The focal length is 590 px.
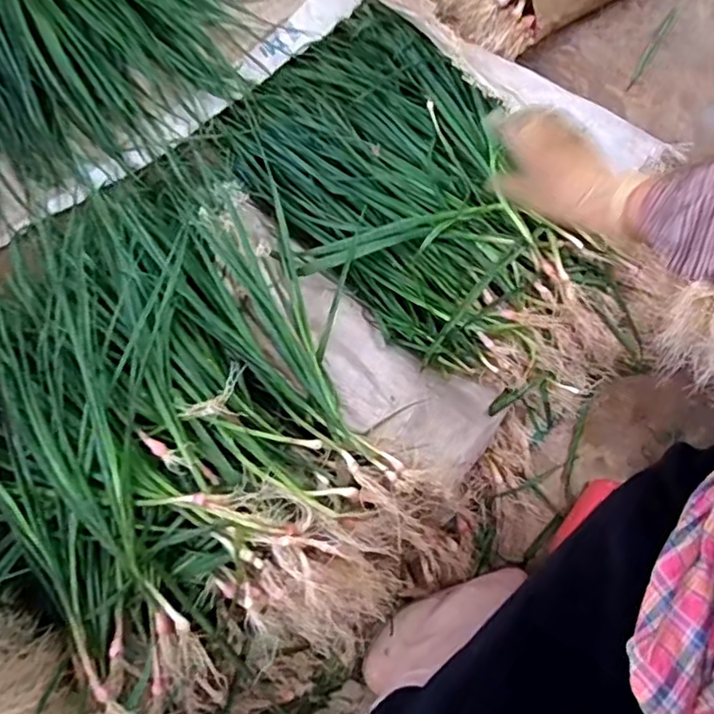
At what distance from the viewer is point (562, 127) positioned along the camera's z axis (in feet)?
1.835

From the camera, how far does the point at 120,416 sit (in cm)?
64.6

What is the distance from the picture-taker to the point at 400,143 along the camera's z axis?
2.462 feet

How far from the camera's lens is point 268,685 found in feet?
2.400

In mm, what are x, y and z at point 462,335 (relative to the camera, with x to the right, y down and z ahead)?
(134, -26, 722)

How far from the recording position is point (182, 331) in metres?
0.686

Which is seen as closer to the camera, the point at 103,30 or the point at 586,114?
the point at 586,114

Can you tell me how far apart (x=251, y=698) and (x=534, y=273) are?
0.602m

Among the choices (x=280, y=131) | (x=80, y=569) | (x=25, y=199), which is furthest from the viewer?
(x=25, y=199)

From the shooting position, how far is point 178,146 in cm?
85.8

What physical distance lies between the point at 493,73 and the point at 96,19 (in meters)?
0.604

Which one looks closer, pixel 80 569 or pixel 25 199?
pixel 80 569

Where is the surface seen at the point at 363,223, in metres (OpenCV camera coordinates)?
(0.013, -0.168, 0.747)

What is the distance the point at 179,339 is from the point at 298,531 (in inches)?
9.65

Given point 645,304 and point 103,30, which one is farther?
point 103,30

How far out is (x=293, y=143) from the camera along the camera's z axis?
2.600ft

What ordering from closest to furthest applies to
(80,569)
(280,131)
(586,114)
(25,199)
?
(80,569) < (586,114) < (280,131) < (25,199)

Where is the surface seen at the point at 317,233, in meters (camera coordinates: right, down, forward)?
(-0.045, -0.158, 0.766)

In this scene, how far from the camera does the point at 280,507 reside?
61.4 cm

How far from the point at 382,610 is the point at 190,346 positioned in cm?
36.8

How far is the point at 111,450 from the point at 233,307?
7.47 inches

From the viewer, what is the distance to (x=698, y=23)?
0.814 m

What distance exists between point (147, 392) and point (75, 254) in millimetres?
242
